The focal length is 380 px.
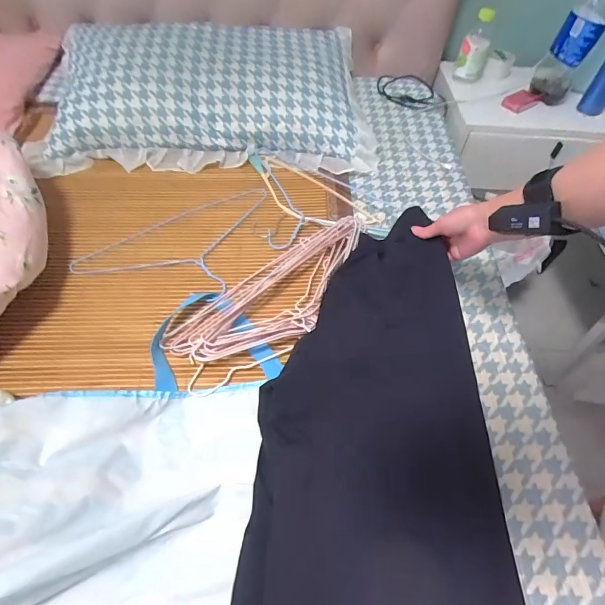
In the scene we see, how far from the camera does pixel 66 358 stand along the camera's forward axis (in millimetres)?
596

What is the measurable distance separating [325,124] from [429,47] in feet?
1.712

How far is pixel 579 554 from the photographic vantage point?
442 millimetres

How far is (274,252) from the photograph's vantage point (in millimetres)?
743

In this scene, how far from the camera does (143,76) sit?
0.849m

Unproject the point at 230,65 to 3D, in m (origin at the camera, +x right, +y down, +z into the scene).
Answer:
(-0.167, -0.545, 0.880)

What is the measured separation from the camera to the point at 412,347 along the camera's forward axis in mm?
559

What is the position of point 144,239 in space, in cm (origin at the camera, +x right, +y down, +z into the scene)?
(-30.7, -12.3, 74.1)

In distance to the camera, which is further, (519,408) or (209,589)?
(519,408)

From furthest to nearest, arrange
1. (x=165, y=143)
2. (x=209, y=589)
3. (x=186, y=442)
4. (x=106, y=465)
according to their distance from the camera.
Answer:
1. (x=165, y=143)
2. (x=186, y=442)
3. (x=106, y=465)
4. (x=209, y=589)

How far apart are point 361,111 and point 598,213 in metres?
0.748

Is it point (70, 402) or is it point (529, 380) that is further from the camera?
point (529, 380)

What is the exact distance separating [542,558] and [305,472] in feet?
0.944

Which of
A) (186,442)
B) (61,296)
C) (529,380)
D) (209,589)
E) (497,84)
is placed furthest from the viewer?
(497,84)

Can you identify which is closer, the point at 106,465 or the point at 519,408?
the point at 106,465

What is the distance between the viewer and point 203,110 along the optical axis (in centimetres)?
86.3

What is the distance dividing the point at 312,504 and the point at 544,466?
12.13 inches

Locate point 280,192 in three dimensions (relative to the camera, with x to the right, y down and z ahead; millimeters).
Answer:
(-47, -237, 820)

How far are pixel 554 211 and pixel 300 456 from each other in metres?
0.400

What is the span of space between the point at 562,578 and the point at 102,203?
37.45 inches

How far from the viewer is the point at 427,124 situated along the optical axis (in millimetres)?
999

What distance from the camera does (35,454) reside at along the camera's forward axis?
42.4 centimetres

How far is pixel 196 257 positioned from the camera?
71.8 centimetres
